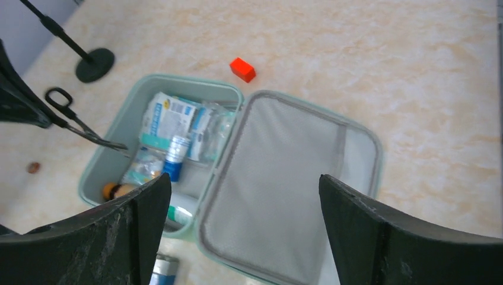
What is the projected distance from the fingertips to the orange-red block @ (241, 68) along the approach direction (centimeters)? 36.6 cm
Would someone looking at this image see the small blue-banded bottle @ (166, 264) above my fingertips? no
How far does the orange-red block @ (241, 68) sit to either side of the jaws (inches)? left 0.6 in
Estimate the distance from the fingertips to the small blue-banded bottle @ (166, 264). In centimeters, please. 29.9 cm
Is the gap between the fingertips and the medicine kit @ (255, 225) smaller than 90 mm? no
